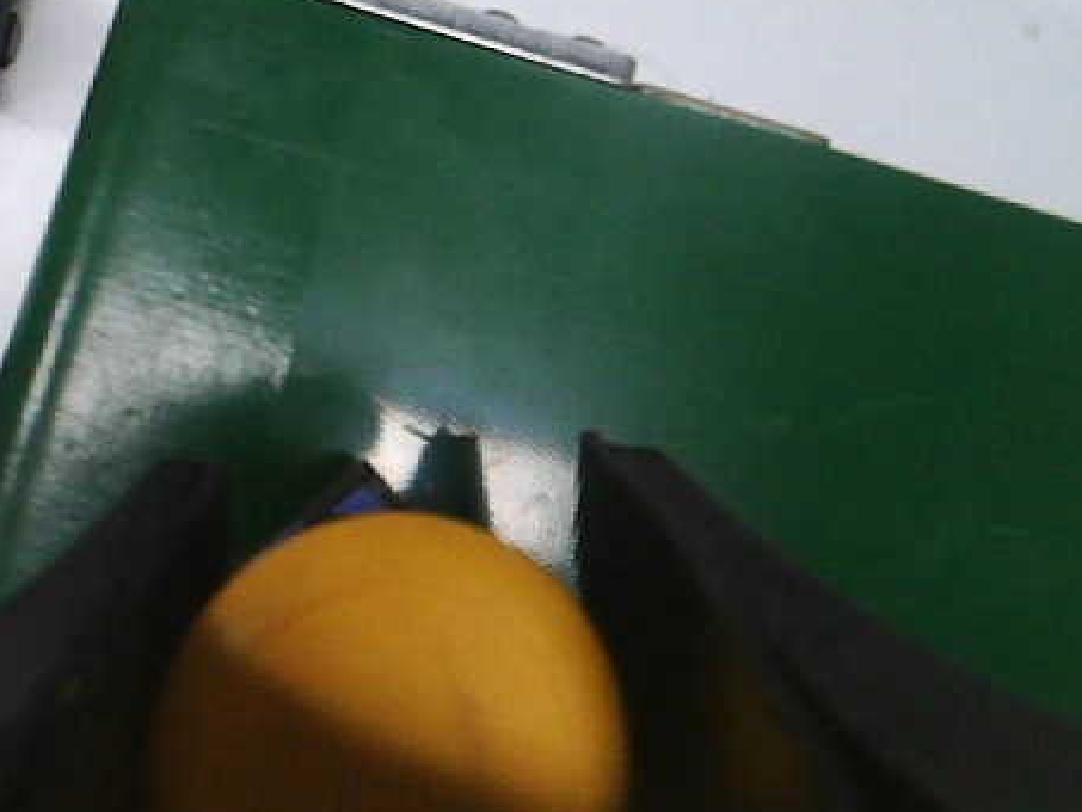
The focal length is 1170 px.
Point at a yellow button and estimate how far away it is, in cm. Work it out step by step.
Pixel: (385, 708)
Endpoints: (161, 697), (617, 697)
Size in the image = 617 − 161 = 456 px
Actual size ≈ 3.8 cm
Depth = focal length × actual size ÷ size in the image = 1170 × 3.8 ÷ 456 = 9.8 cm
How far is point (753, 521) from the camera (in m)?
0.171
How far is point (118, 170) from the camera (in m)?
0.170
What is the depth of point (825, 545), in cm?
17.2
